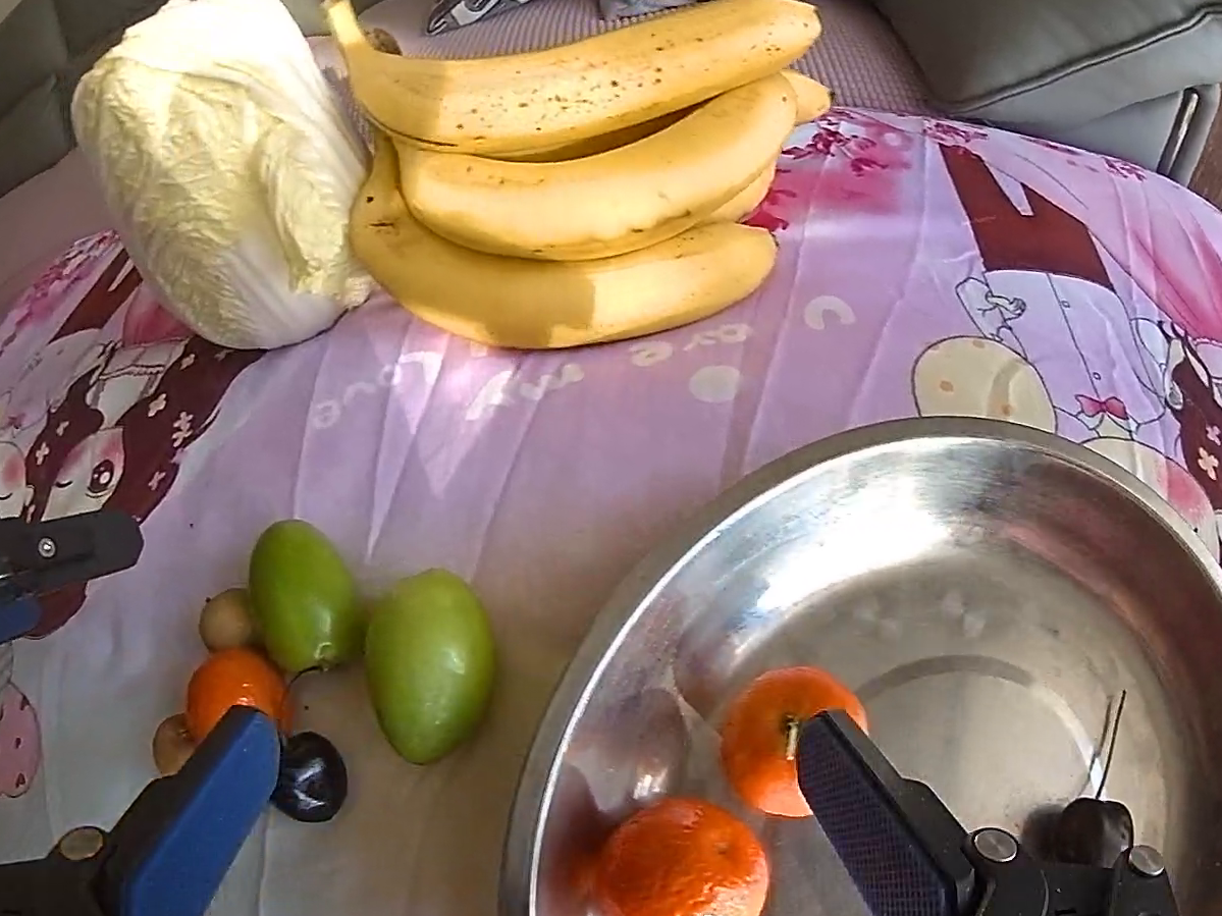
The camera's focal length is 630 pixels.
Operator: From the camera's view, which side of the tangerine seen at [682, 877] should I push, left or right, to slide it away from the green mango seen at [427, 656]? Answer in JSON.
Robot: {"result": "left"}
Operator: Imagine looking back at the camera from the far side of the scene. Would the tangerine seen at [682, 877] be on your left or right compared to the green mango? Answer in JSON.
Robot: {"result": "left"}
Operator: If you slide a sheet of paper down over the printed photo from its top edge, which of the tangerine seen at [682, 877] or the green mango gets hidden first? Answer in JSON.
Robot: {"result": "the green mango"}
